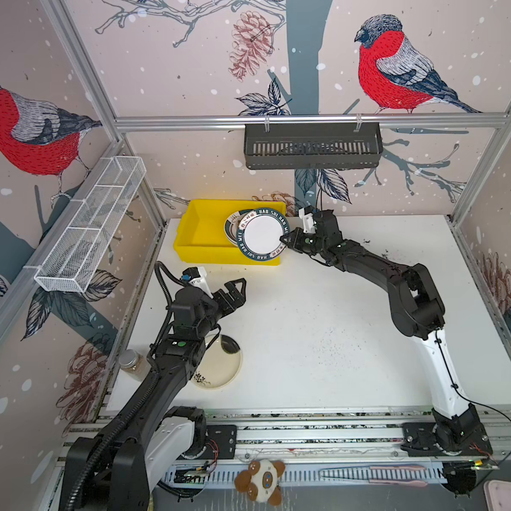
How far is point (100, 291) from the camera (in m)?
0.922
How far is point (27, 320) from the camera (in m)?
0.667
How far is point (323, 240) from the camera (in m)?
0.841
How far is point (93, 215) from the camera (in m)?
0.826
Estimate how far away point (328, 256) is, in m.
0.818
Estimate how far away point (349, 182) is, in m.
1.184
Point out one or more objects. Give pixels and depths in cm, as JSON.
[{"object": "white wire mesh basket", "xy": [70, 264], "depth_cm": 71.7}, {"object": "black hanging basket", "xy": [267, 145], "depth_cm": 97.2}]
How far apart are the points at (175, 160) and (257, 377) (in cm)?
77.5
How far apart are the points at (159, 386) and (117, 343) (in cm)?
56.1
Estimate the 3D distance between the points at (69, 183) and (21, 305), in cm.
35.2
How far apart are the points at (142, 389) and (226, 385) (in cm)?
35.4
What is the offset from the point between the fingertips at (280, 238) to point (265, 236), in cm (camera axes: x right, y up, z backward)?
-4.9, 0.6, -2.3
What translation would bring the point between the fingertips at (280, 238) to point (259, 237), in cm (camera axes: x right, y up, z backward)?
-7.2, 0.5, -2.4
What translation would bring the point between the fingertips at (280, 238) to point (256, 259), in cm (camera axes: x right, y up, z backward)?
-7.8, -6.6, 0.8
